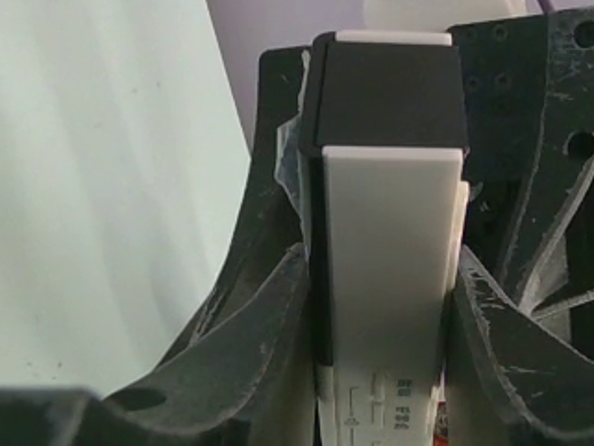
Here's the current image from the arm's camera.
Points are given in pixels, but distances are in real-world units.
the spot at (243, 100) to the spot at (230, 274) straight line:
61.1 centimeters.
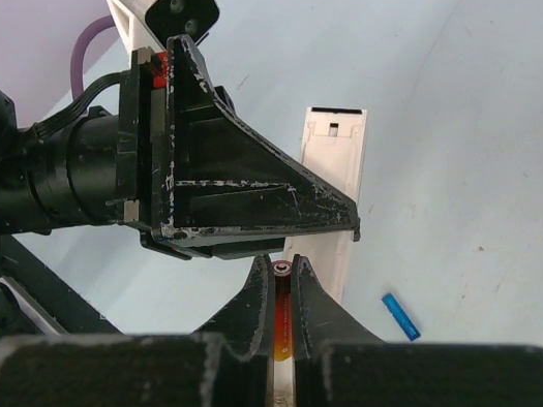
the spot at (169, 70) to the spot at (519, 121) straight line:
35.7 centimeters.
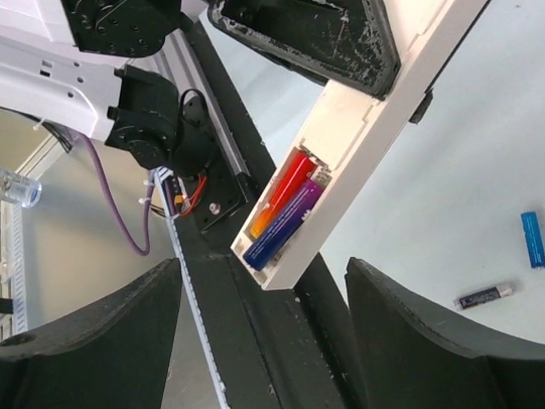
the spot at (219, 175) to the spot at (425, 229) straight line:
25.2 centimeters.
